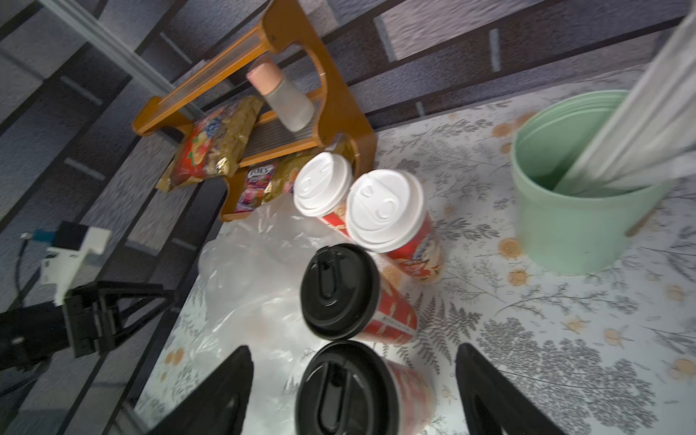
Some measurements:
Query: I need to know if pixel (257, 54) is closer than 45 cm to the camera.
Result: Yes
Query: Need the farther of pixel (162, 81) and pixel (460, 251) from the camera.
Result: Pixel (162, 81)
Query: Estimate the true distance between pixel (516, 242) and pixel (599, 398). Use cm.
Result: Around 16.6 cm
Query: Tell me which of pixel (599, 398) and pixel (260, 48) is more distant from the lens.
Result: Pixel (260, 48)
